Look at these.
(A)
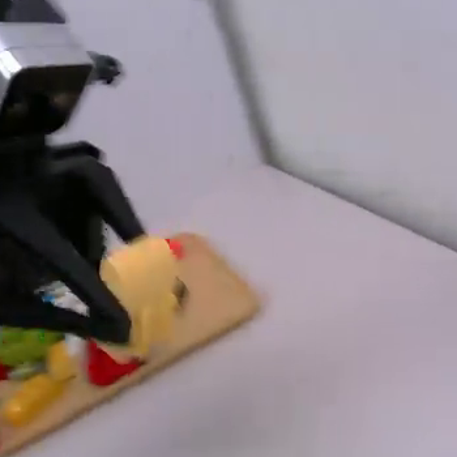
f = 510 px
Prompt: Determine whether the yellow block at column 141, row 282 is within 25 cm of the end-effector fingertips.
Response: Yes

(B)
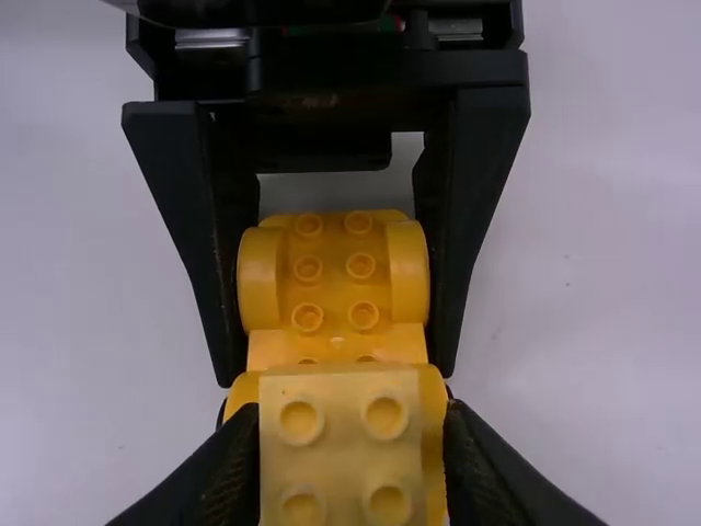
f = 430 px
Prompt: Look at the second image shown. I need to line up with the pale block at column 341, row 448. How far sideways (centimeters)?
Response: Roughly 0.3 cm left for the pale block at column 341, row 448.

